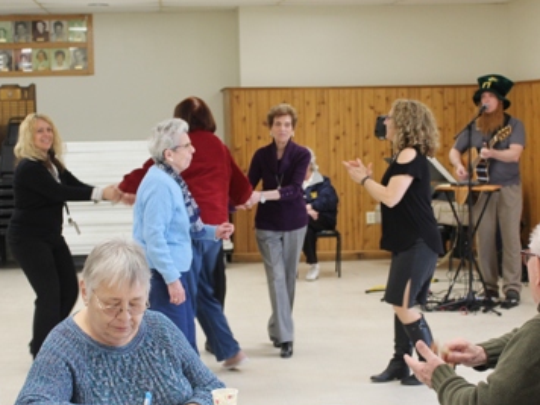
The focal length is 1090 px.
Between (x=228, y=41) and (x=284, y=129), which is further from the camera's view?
(x=228, y=41)

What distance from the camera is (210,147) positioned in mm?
6538

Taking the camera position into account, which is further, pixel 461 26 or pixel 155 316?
pixel 461 26

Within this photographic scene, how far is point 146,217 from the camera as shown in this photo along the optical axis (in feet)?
18.3

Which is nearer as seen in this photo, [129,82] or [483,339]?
[483,339]

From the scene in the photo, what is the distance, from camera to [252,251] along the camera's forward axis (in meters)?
12.6

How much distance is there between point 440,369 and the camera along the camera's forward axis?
10.5ft

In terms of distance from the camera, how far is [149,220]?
558 cm

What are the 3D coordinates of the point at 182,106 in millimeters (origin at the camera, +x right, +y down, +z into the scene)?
(-514, -563, 6459)

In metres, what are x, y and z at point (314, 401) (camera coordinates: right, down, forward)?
(0.25, 1.09, 5.95)

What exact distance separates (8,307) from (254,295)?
86.0 inches

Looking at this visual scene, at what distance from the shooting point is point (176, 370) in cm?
326

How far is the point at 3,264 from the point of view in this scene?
1262 centimetres

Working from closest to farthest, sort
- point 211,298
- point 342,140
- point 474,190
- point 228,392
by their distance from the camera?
point 228,392
point 211,298
point 474,190
point 342,140

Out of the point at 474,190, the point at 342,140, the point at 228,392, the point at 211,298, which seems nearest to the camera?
the point at 228,392

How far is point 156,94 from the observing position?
42.2 ft

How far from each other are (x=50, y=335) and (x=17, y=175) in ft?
11.5

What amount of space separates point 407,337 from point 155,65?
23.8 feet

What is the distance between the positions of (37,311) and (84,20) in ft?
22.6

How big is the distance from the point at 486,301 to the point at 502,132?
5.43 ft

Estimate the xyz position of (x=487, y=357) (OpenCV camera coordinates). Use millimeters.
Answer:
(696, 494, 3457)

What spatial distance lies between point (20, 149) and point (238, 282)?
14.9ft

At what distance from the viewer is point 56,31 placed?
12.8m
